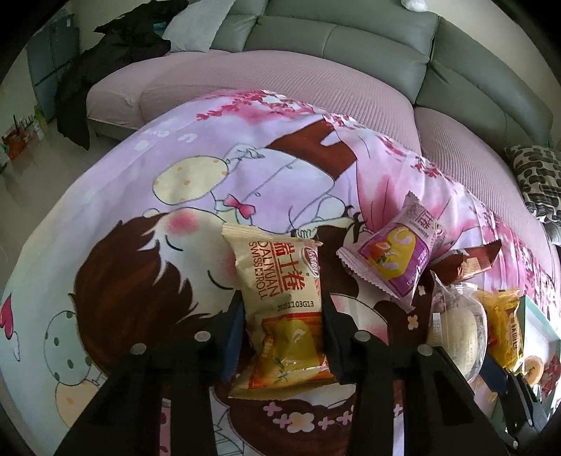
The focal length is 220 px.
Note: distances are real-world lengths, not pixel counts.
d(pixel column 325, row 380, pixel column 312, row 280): 5.2 cm
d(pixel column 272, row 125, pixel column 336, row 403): 27.2 cm
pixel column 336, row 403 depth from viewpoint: 10.4 cm
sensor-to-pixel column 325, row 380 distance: 9.0 cm
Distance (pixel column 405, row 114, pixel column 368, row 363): 60.4 cm
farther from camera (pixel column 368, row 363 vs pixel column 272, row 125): pixel column 272, row 125
